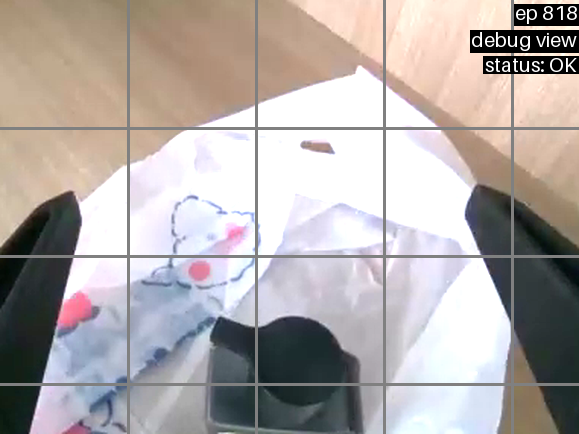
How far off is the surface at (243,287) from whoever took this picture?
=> 31.5 centimeters
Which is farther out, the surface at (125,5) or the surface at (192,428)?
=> The surface at (125,5)
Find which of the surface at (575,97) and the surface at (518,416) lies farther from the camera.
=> The surface at (575,97)
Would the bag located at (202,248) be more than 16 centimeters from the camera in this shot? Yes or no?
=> Yes
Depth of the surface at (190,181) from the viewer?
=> 30.7 centimeters
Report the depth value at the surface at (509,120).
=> 40.0 centimeters
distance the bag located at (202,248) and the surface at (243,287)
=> 3.8 centimeters
